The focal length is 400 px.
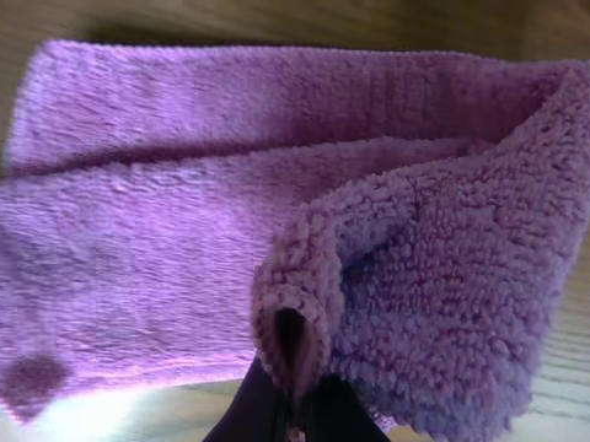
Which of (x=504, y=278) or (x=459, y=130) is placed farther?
(x=459, y=130)

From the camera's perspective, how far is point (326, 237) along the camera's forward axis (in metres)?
0.086

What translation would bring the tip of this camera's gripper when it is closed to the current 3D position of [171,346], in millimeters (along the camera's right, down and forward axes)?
(-43, 12, 50)

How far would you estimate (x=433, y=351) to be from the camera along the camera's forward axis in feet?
0.285

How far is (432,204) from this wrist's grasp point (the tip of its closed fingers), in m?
0.053

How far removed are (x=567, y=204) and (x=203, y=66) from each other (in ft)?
0.359

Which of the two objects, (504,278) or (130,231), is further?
(130,231)

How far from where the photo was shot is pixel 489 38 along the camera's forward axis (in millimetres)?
144

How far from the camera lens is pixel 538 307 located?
0.288 ft

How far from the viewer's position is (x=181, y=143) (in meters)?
0.132

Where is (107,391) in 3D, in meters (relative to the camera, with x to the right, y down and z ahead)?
(-0.072, 0.065, 0.151)

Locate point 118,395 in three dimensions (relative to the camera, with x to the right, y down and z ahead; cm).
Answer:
(-7.3, 7.3, 16.3)

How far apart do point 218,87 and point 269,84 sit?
0.017 m

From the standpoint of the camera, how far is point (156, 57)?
0.407ft

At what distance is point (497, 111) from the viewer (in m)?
0.128

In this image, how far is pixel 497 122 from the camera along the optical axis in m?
0.129

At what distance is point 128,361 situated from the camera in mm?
144

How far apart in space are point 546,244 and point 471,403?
40mm

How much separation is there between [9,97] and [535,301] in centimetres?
16.0

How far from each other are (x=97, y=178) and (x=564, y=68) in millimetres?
143

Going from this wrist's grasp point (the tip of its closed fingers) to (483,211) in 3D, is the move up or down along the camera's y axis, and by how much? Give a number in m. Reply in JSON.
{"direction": "up", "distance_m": 0.037}

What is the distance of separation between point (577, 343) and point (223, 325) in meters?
0.172

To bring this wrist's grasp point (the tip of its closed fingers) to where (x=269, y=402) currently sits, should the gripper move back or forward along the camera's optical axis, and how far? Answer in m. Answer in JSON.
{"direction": "back", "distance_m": 0.033}

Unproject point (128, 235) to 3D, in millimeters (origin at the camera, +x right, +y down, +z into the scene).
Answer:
(-56, 5, 133)
